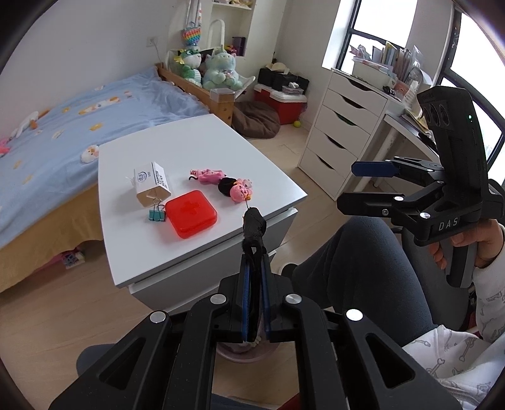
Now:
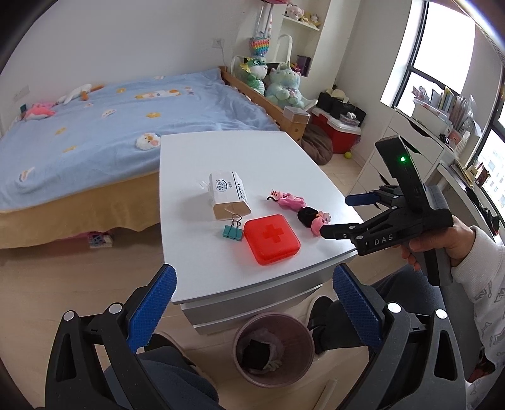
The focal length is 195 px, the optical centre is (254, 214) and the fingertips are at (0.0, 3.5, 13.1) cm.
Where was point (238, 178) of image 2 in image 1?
[158, 167]
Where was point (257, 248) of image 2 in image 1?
[177, 224]
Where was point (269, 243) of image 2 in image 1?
[186, 218]
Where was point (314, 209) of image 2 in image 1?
[232, 178]
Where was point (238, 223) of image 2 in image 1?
[162, 206]
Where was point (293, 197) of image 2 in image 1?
[211, 171]
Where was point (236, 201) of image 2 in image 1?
[153, 186]
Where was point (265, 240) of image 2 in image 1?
[183, 215]
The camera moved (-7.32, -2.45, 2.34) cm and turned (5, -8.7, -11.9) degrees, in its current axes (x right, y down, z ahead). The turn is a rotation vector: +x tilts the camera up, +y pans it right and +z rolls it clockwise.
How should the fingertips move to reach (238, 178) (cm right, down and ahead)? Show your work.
Match in image 1: (158, 167)
Lens distortion: too large to triangulate
Estimated depth ≈ 28.6 cm
Right of the camera = (x - centre x) · depth / focal length = (238 - 254) · 28.6 / 195 = -2.3 cm
Down from the camera = (y - centre y) · depth / focal length = (178 - 214) · 28.6 / 195 = -5.3 cm
Offset = (right, down, depth) - fingertips = (-2.3, -5.3, 28.6) - (0.0, 3.5, 13.1) = (-2.3, -8.8, 15.5) cm
If I closed now, would that point be between the fingertips? no
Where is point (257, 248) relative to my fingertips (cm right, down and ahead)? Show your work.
Match in image 1: (177, 224)
Lens distortion: too large to triangulate
Estimated depth ≈ 23.4 cm
Right of the camera = (x - centre x) · depth / focal length = (257 - 254) · 23.4 / 195 = 0.4 cm
Down from the camera = (y - centre y) · depth / focal length = (248 - 214) · 23.4 / 195 = 4.1 cm
Offset = (right, down, depth) - fingertips = (0.4, 4.1, 23.4) - (0.0, 3.5, 13.1) = (0.4, 0.6, 10.3) cm
If I closed now, would that point be between the fingertips? no
